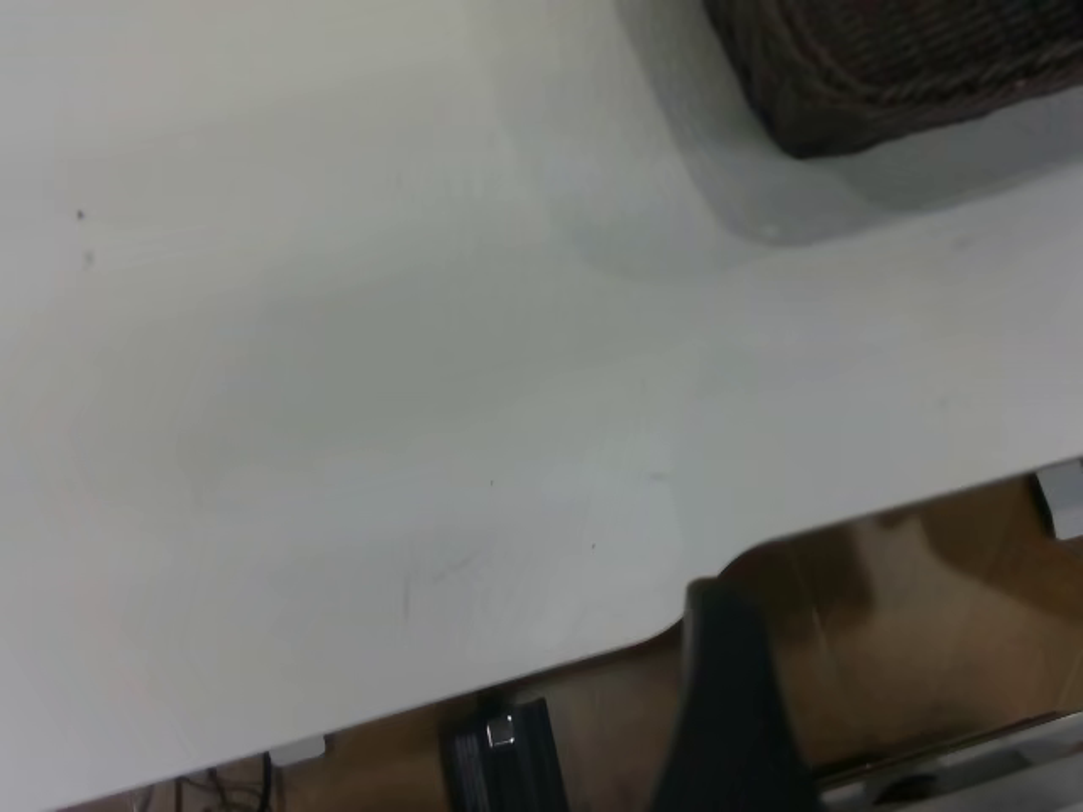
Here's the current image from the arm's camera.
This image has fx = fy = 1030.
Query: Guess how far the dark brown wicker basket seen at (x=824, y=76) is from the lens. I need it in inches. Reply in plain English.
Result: Looking through the camera, the dark brown wicker basket seen at (x=824, y=76) is about 14.3 inches away.
